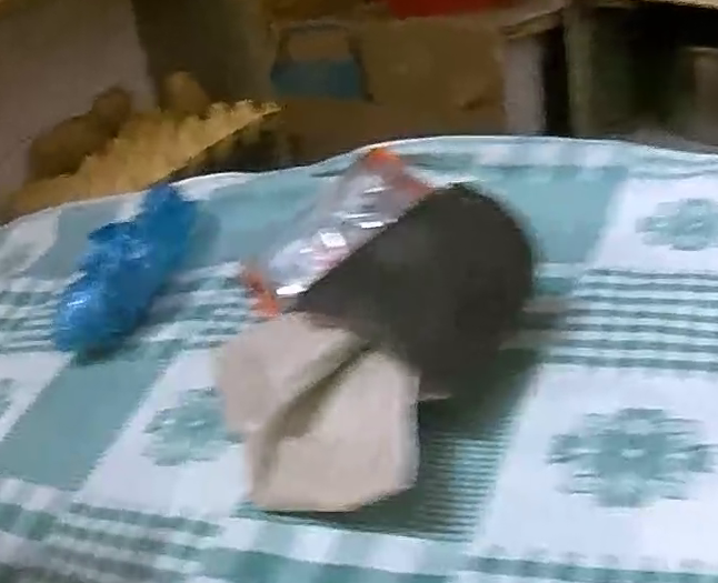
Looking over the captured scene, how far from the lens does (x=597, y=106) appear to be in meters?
0.72

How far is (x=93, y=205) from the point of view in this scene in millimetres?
493

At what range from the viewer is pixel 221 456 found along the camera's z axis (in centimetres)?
24.1

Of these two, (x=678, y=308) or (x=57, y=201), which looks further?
(x=57, y=201)

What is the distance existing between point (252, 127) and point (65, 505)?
2.082 ft

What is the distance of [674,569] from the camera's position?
0.15 metres

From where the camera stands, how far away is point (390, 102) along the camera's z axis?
73.3cm

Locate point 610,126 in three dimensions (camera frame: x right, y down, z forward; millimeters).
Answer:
(279, -204, 753)

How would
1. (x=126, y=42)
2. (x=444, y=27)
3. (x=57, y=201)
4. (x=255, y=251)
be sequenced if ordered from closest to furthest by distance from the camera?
1. (x=255, y=251)
2. (x=444, y=27)
3. (x=57, y=201)
4. (x=126, y=42)

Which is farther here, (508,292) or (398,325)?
(508,292)

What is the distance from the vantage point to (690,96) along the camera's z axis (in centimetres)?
70.9

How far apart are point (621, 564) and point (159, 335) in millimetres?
241

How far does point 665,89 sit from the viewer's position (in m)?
0.75

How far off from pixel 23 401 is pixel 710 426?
1.024ft

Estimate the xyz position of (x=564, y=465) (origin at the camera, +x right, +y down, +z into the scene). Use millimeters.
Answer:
(62, 53, 196)

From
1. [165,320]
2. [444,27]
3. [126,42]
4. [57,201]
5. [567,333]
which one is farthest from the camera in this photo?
[126,42]

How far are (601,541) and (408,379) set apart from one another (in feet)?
0.24

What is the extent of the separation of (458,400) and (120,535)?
130 millimetres

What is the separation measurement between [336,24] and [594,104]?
30.3cm

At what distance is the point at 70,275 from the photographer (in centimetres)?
43.1

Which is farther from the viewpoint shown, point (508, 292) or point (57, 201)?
point (57, 201)

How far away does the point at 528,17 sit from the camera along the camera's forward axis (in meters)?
0.65

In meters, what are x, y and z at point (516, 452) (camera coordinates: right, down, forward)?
(0.049, 0.050, 0.205)
